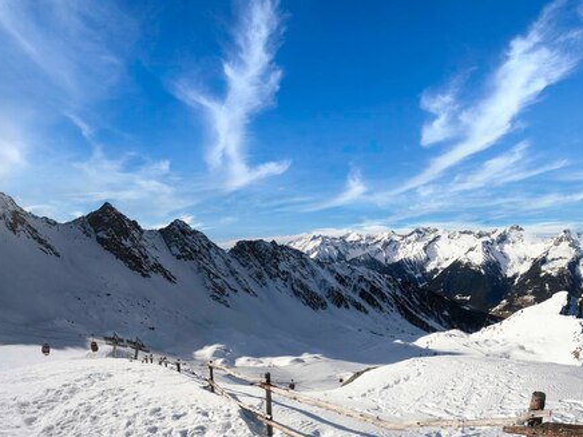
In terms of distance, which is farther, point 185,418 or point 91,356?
point 91,356

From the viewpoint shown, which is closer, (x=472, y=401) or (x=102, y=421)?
(x=102, y=421)

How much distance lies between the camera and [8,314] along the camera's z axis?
7175 cm

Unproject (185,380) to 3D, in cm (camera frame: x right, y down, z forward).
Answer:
(-453, 695, 2062)

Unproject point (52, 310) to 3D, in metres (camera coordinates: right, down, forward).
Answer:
(-39.82, 15.44, 81.44)

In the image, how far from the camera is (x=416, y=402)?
19.1m

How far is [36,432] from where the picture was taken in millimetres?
15077

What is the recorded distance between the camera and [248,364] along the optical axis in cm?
7728

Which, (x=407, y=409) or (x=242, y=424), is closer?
(x=242, y=424)

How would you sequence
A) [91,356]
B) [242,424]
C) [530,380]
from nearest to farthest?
[242,424] < [530,380] < [91,356]

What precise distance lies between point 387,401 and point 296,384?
41829 millimetres

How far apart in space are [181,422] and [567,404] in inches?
568

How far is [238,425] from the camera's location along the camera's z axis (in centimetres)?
1446

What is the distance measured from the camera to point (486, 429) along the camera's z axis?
14171 millimetres

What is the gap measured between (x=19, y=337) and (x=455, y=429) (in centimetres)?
5850

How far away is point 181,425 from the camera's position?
14.8 meters

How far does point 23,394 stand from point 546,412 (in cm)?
1852

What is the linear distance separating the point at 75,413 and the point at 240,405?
5679 millimetres

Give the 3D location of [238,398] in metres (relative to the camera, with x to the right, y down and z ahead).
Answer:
(-1.84, 6.38, 16.90)

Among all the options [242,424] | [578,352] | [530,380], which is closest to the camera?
[242,424]

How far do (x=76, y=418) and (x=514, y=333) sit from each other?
73.9 meters

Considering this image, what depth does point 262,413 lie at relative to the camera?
14.4 meters

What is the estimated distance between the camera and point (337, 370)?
235 ft
